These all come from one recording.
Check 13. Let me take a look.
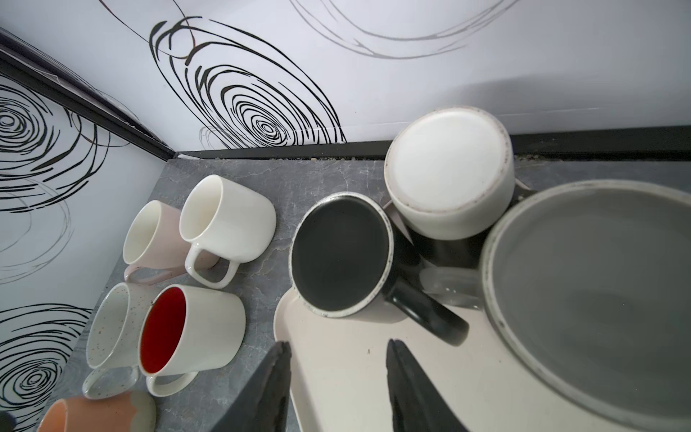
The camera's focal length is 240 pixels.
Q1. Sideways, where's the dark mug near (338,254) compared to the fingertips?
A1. right 0.3 cm

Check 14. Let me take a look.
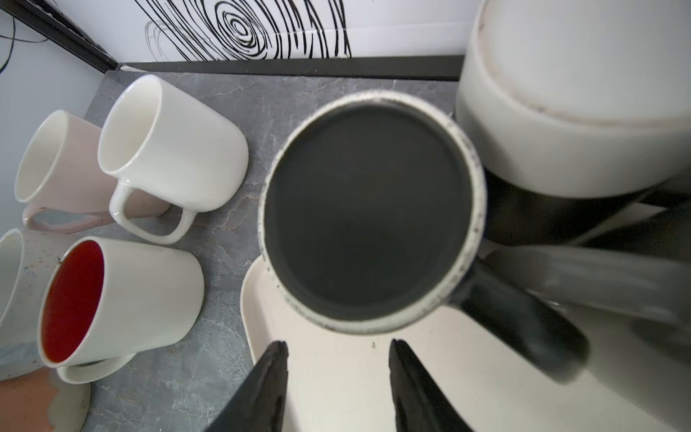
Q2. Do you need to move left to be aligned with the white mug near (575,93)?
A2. no

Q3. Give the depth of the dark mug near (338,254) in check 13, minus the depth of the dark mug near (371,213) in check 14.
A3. 8.0 cm

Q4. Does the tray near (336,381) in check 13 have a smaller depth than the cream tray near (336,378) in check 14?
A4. no

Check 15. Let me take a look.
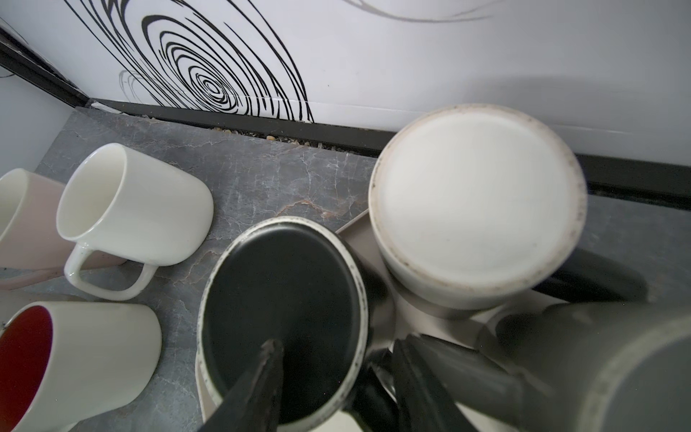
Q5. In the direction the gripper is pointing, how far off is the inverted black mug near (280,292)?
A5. 1.5 cm

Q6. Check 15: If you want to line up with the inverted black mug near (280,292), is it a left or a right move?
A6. left

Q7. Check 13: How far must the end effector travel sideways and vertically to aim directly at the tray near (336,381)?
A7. right 0.2 cm, down 14.4 cm

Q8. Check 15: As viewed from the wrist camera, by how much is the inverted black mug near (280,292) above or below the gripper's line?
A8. up 1.5 cm

